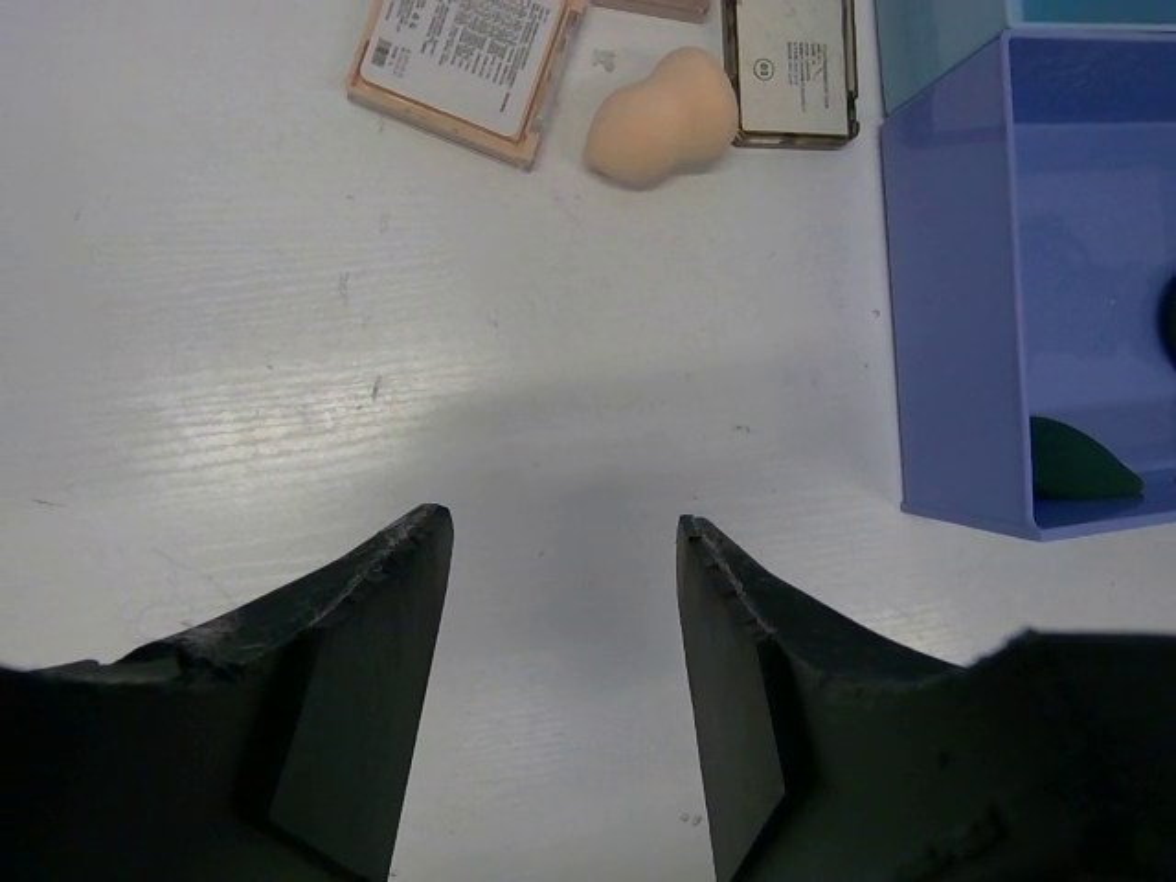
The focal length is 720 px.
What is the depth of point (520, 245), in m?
0.273
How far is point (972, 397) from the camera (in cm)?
25.8
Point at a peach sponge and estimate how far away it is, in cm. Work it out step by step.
Pixel: (658, 120)
Opposite edges: (597, 173), (728, 82)
Apparent span = sqrt((728 - 597)^2 + (173 - 82)^2) = 160 px
Physical span: about 5.5 cm
Depth = focal length * physical span / apparent span = 720 * 5.5 / 160 = 24.8 cm
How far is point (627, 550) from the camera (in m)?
0.284
